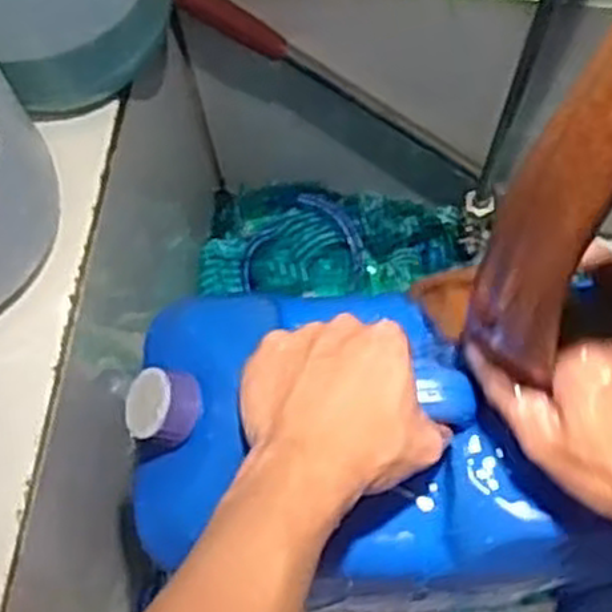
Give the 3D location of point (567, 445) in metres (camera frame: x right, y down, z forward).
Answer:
(0.121, 0.064, 0.432)

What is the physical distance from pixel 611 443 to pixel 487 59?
355 mm

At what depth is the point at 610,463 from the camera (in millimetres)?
424

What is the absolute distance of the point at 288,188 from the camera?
0.945 metres

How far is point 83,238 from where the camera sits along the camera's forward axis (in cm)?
58.9

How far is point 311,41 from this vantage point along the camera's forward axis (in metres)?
0.709

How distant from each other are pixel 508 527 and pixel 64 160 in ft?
1.109

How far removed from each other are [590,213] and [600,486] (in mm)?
167

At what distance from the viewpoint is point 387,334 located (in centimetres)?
47.6

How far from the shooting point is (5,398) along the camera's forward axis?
554 millimetres

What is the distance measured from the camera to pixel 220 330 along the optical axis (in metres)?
0.524

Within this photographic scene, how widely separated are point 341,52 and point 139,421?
34.6 cm

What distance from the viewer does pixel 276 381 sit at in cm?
47.0

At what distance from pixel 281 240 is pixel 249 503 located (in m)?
0.558

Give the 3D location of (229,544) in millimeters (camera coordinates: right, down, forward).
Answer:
(-29, 93, 377)

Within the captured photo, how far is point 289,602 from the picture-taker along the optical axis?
36.4 centimetres

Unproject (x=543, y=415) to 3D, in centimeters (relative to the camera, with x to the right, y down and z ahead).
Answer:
(11.2, 5.2, 44.4)

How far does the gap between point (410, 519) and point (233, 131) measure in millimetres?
526
